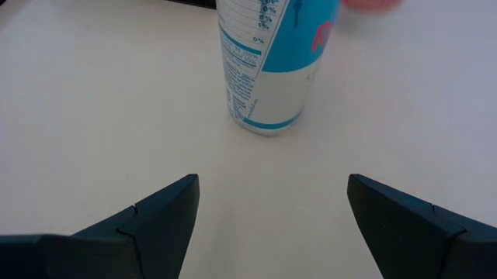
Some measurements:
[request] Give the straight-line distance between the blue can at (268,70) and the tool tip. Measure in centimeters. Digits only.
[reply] 5.4
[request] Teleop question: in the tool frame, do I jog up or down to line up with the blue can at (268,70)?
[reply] up
